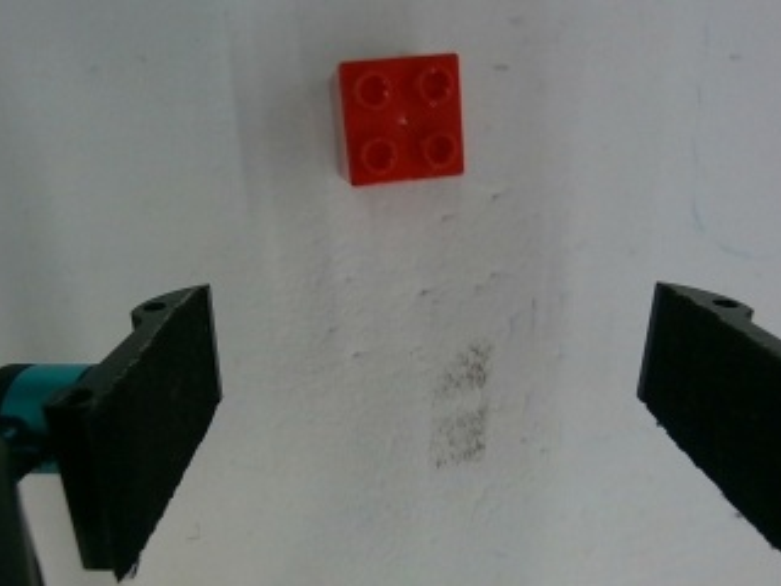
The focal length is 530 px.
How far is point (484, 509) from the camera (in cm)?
22.8
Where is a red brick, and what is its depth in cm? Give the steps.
Location: (401, 118)
Edges: (397, 57), (407, 178)
Size in pixels = sqrt((407 - 397)**2 + (178 - 57)**2) = 121 px
True size ~ 3.0 cm
Distance from the camera = focal length * true size / size in pixels = 530 * 3.0 / 121 = 13.1 cm
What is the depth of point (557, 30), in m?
0.18
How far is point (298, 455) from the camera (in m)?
0.21
